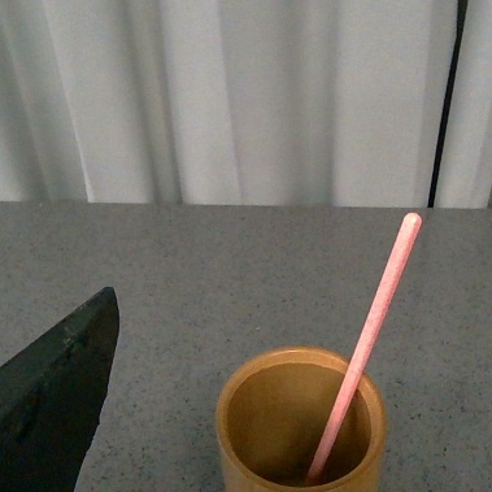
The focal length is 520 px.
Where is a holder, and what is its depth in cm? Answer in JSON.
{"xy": [301, 421], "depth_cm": 30.2}
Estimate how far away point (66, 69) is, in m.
0.570
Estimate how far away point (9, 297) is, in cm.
51.9
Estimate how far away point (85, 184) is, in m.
0.685
